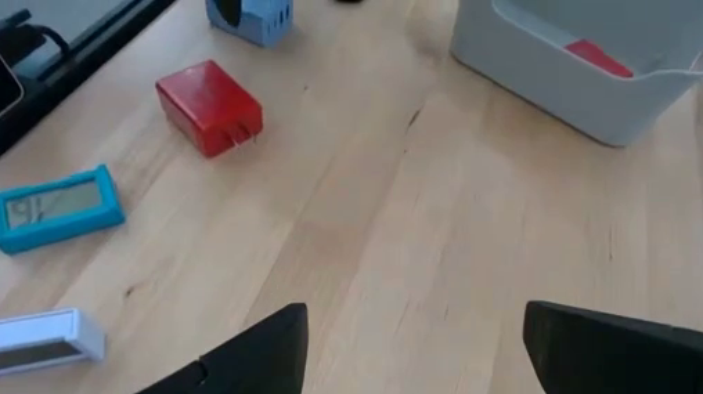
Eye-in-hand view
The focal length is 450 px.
**Relative to the gripper's fingertips, which is farther away, the grey bin @ <660, 35> or the block @ <211, 108>?**
the grey bin

**Compared with the block @ <211, 108>, is the teal clock down or up in the picture?**
down

**Based on the image, should the gripper go right or left to line up with the teal clock?**
left

**Relative to the grey bin @ <660, 35>, is the teal clock farther from or closer to the camera?**
closer

